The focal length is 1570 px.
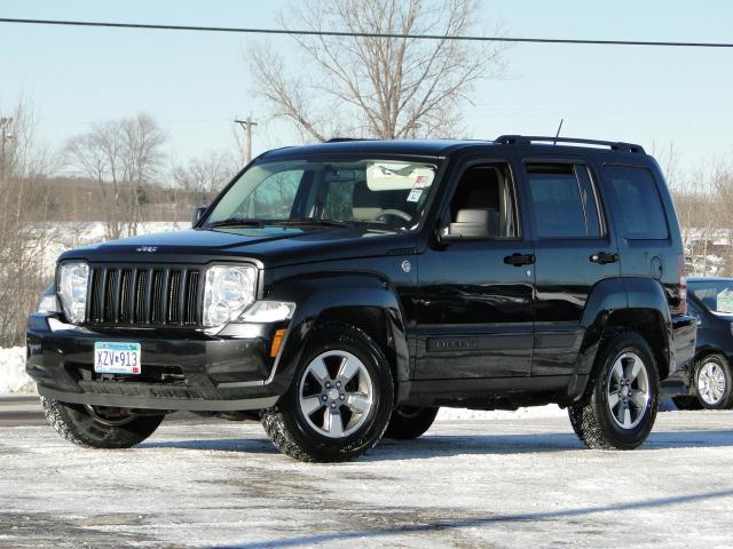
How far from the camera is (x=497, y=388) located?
986 centimetres

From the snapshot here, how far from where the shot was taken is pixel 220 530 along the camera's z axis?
6461mm

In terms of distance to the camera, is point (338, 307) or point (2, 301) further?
point (2, 301)

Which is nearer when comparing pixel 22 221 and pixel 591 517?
pixel 591 517

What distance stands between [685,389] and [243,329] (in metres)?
10.0

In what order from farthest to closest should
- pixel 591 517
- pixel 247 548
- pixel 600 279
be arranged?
pixel 600 279
pixel 591 517
pixel 247 548

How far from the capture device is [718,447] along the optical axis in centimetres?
1091

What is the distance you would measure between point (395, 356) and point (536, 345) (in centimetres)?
120

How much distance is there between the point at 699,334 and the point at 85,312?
1101cm

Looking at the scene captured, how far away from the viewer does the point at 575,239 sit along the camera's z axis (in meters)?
10.5

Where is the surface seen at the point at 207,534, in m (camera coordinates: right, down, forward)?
(-0.64, 1.05, 6.33)

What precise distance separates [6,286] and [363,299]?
34.7 m

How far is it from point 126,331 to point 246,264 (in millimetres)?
832

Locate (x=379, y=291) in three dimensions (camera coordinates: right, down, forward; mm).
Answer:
(76, 96, 9070)

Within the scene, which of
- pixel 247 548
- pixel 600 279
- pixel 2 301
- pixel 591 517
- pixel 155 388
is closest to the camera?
pixel 247 548

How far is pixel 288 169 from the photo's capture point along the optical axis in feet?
34.2

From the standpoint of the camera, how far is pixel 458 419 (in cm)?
1614

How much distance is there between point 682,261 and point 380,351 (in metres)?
3.43

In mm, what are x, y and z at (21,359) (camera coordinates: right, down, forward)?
(-4962, 1226, 22578)

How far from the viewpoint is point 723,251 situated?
5888cm

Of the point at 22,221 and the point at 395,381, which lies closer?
the point at 395,381

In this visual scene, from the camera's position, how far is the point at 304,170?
10289 millimetres

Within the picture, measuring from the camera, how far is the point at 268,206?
10102 millimetres
